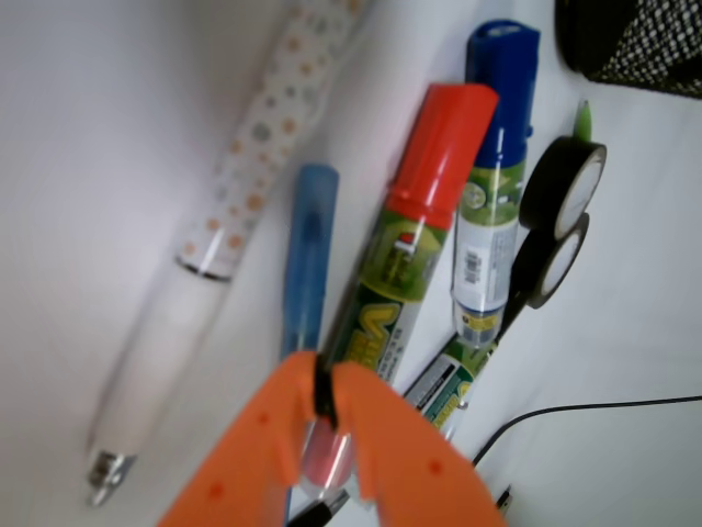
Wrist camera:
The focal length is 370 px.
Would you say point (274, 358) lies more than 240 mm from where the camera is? no
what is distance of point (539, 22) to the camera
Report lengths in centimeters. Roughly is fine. 12 cm
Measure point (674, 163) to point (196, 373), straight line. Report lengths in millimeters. 547 mm
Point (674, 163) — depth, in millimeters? 431 mm
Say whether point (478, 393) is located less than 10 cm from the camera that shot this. no
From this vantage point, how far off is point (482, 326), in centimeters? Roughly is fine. 16 cm
